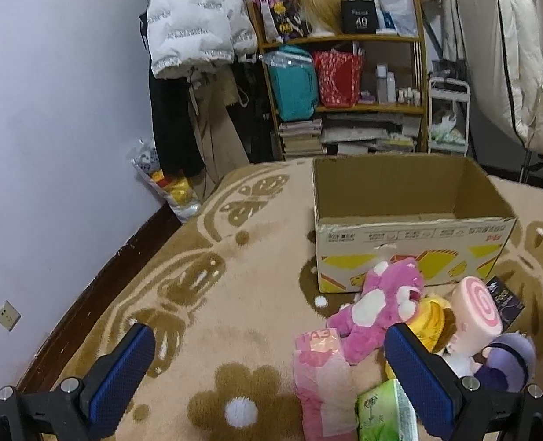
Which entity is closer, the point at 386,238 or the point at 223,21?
the point at 386,238

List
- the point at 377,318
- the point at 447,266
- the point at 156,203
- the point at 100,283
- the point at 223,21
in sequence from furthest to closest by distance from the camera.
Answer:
the point at 156,203
the point at 100,283
the point at 223,21
the point at 447,266
the point at 377,318

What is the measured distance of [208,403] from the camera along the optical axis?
22.4cm

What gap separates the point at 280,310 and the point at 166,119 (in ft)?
3.213

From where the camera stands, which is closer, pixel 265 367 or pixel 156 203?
pixel 265 367

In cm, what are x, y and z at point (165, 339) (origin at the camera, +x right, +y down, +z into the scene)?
(-13.7, 15.0, 30.6)

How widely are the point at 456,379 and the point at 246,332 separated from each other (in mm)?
267

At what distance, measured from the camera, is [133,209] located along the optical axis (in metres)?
1.184

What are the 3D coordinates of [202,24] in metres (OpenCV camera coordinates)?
(-0.228, -0.674, 0.724)

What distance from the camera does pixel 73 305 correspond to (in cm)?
88.1

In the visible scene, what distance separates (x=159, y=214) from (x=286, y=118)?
2.617ft

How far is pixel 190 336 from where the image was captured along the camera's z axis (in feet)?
0.993

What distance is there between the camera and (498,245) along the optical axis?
0.240 m

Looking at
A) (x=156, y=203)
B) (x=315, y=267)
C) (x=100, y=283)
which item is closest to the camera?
(x=315, y=267)

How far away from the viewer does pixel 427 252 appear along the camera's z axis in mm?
260

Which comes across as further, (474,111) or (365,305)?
(474,111)

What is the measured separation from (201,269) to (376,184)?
287 mm

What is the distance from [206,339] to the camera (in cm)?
29.6

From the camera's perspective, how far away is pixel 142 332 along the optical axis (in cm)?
8.8

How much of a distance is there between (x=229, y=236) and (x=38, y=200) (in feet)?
2.852

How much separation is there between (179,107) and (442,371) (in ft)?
3.800

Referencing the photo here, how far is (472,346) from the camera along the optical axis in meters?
0.198

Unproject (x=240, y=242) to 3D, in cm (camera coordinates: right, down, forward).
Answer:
(-4.8, 3.3, 41.8)
